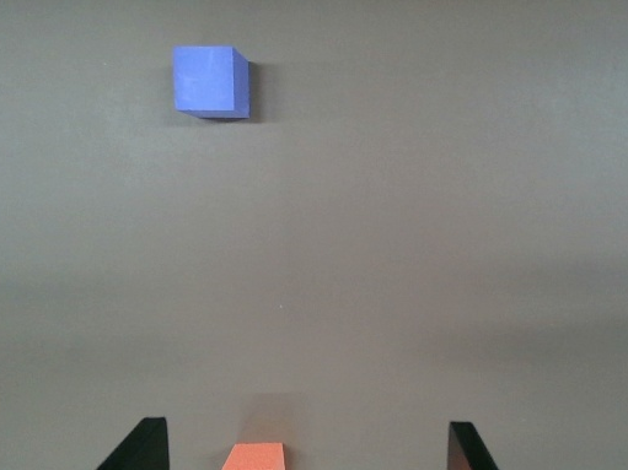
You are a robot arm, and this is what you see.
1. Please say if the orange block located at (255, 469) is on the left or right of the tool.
Left
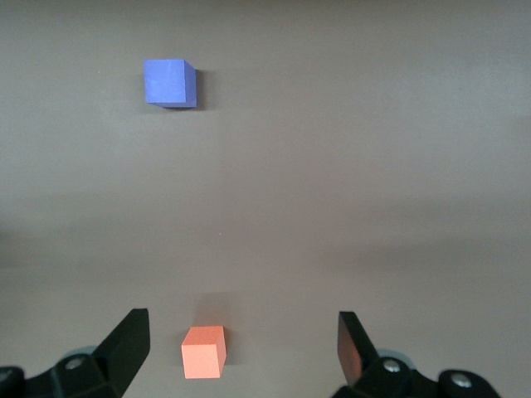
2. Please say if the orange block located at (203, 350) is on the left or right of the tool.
Left
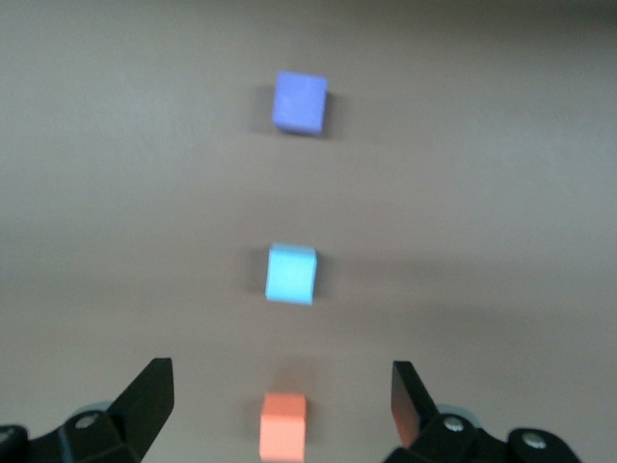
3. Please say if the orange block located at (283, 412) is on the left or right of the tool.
Left
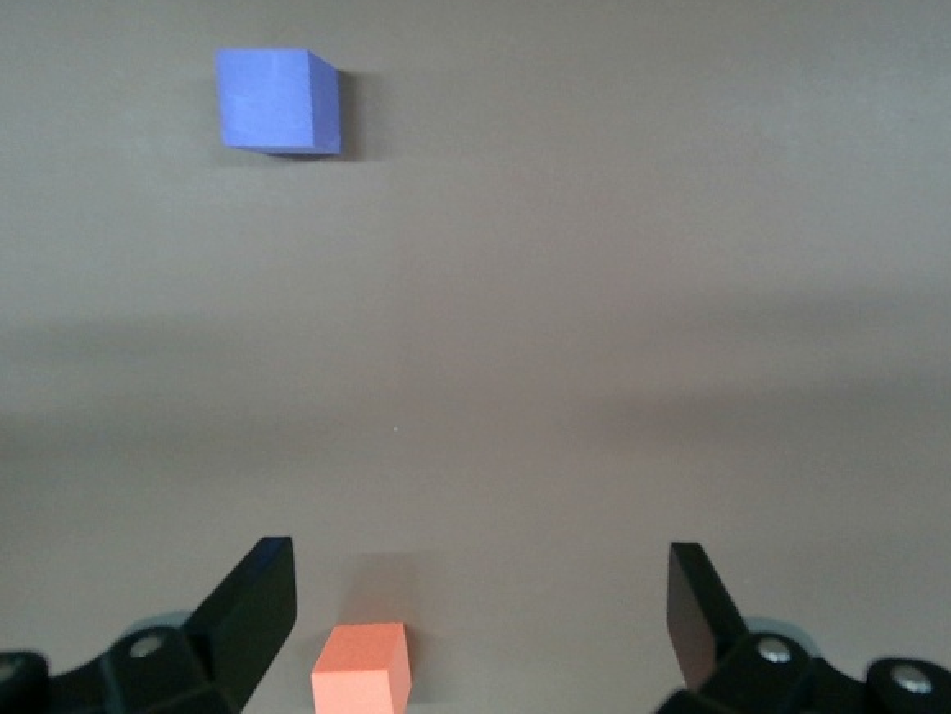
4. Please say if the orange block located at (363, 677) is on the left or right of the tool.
Left
